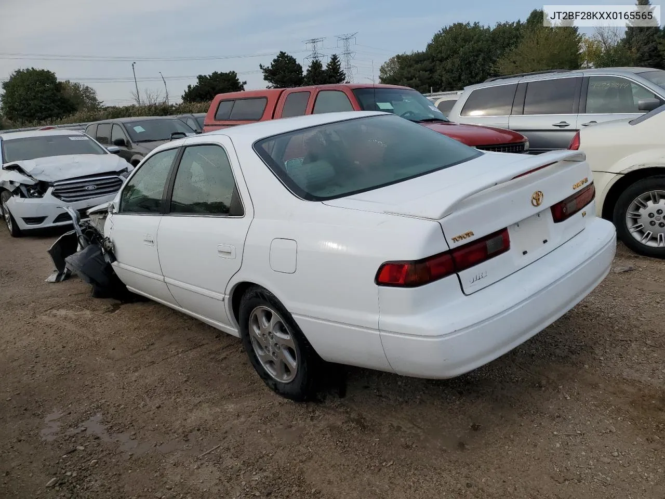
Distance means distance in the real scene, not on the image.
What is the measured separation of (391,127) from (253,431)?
7.16 ft

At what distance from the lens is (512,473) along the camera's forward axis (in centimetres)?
244

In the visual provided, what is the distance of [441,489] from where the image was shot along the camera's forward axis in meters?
2.39

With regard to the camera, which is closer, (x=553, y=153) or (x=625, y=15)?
(x=553, y=153)

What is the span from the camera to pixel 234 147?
338 cm

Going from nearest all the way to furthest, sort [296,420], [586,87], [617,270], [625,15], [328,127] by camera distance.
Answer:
1. [296,420]
2. [328,127]
3. [617,270]
4. [586,87]
5. [625,15]

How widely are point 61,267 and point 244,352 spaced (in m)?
3.37

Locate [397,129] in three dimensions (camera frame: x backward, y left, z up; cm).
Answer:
(-378, -45, 83)

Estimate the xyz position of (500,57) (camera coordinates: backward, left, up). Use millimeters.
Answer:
(-63094, -19438, 22271)

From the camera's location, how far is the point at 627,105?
7023mm

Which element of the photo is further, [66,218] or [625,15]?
[625,15]

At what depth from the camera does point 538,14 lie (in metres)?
71.3

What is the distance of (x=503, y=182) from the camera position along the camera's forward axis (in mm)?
2654

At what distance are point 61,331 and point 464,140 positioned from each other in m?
4.85

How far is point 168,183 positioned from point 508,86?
618 centimetres

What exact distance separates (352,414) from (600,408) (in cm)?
131

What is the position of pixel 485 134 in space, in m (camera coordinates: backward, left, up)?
(-6.81, -1.92, 1.44)

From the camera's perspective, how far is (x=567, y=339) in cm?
363

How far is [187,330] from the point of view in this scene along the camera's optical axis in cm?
454

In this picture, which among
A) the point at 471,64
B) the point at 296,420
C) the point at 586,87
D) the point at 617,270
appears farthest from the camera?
the point at 471,64

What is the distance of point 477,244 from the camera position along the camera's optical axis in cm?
250

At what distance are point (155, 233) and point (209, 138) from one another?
863mm

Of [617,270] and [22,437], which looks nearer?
[22,437]
